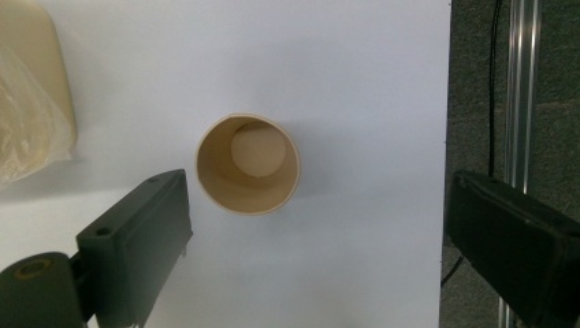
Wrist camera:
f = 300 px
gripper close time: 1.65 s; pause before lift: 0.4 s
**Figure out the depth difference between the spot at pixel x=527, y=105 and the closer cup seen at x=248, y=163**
67.4 centimetres

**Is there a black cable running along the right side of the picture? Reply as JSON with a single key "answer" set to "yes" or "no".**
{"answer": "yes"}

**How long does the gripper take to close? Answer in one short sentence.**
The gripper takes 1.65 s to close.

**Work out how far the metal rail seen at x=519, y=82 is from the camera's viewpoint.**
94.6 centimetres

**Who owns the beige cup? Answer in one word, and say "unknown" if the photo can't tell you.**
Unknown

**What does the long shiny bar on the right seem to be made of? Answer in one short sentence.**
It seems to be made of metal.

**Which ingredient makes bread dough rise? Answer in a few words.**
Yeast, usually

